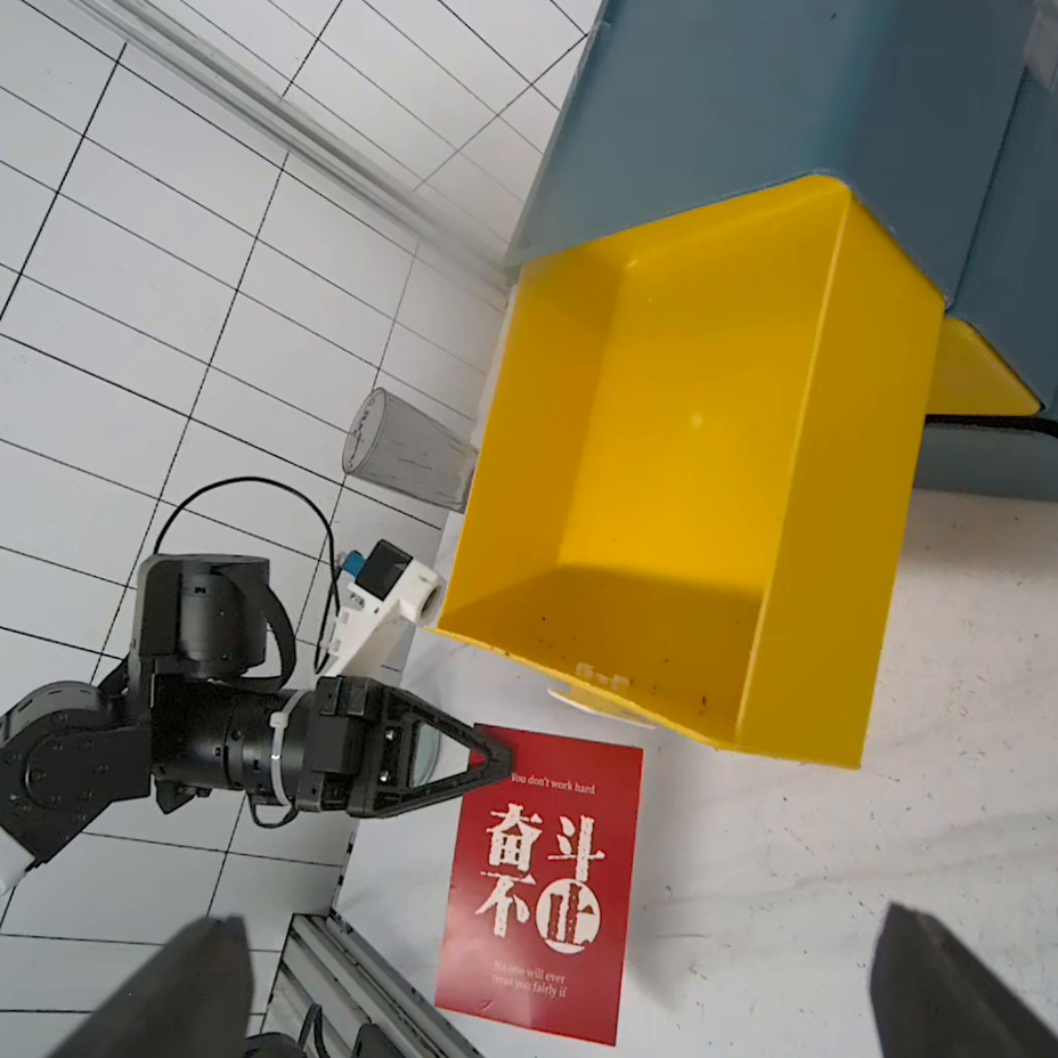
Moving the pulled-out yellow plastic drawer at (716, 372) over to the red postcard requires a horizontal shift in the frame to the left.
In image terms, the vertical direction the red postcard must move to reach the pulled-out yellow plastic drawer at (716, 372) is up.
